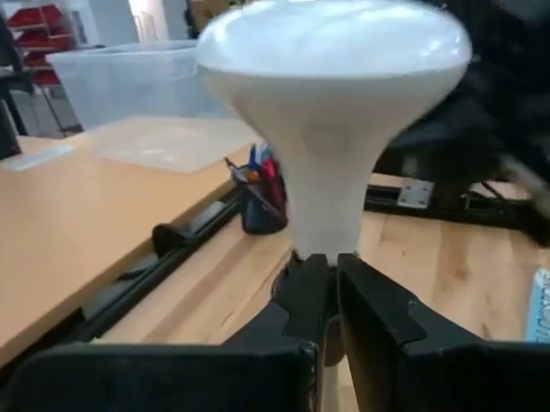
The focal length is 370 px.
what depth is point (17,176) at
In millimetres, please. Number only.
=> 943
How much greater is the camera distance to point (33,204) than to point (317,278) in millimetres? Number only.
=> 694
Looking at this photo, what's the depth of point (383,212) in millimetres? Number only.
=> 639
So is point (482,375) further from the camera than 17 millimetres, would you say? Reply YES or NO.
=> YES.
